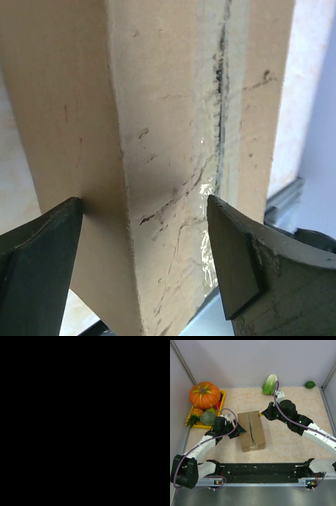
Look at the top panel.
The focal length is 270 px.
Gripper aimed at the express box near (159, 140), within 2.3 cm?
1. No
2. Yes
1
